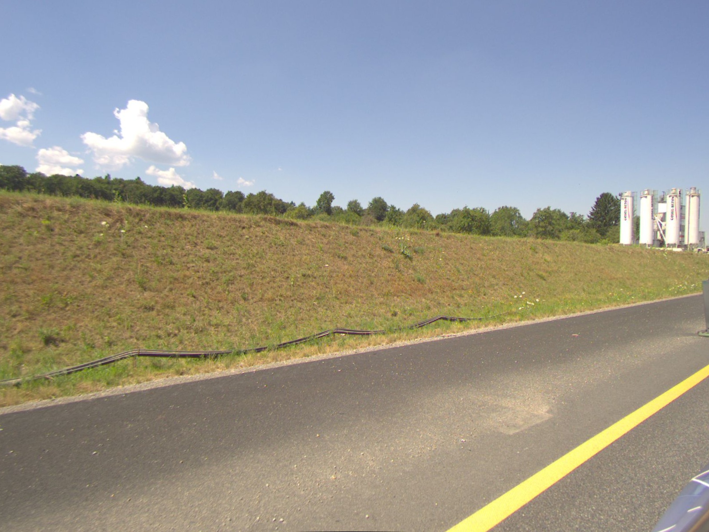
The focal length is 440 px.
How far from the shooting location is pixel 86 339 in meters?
7.86

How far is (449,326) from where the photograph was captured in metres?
11.2

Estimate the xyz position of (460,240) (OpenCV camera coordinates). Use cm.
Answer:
(506, -115, 2100)

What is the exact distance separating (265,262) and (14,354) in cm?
650

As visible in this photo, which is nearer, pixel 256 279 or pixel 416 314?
pixel 256 279

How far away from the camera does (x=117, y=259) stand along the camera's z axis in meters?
10.3

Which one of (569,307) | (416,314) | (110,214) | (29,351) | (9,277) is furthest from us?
(569,307)

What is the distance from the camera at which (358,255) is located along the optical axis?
15.5 meters

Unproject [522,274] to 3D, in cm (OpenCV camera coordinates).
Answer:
(789, 38, 2068)

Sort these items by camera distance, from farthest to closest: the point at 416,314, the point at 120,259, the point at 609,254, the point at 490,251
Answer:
1. the point at 609,254
2. the point at 490,251
3. the point at 416,314
4. the point at 120,259

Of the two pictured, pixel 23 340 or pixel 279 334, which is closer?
pixel 23 340

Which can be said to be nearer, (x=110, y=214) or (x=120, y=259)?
(x=120, y=259)

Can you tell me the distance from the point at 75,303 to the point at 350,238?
373 inches

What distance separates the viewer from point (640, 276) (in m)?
29.7

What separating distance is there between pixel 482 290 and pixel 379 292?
5400 millimetres

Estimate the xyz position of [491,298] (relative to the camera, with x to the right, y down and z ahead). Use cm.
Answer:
(518, 119, 1667)

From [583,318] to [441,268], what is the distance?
6.25 m

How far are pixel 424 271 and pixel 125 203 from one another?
10.2 meters

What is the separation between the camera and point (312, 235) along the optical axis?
15272 millimetres

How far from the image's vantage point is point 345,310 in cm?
1200

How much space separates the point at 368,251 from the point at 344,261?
1.51m

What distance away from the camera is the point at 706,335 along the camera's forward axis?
9.27m

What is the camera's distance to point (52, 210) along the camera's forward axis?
1059 centimetres
